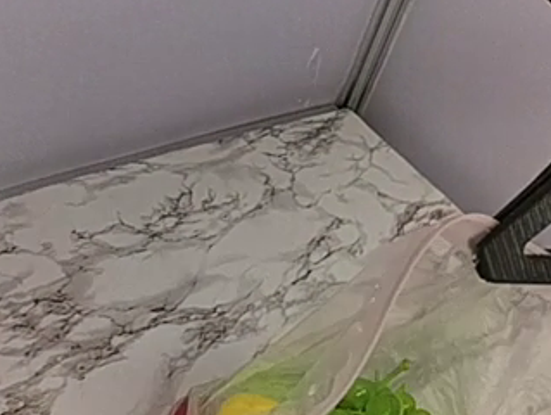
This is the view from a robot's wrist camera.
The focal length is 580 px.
Input: At what distance from the camera does the spot at pixel (x=368, y=70) appear? Reply in plain English.
Output: Looks like 85.3 cm.
Input: What's the camera-distance offset of the spot at pixel (x=489, y=151) beyond the spot at pixel (x=6, y=222)? Reply in plain English.
Output: About 18.1 cm.
Input: camera distance: the spot at pixel (x=87, y=66) less than the spot at pixel (x=448, y=149)?
Output: yep
Input: The spot at pixel (x=356, y=232) is how far from the camera? Reply in plain English.
Output: It's roughly 68.1 cm from the lens.
Input: Distance from camera to the spot at pixel (x=45, y=113): does it exceed 33 cm?
Output: yep
Input: I'm wondering how far the spot at pixel (x=87, y=66) is from the spot at pixel (x=368, y=70). Reply in plain English.
Output: My estimate is 44.1 cm.
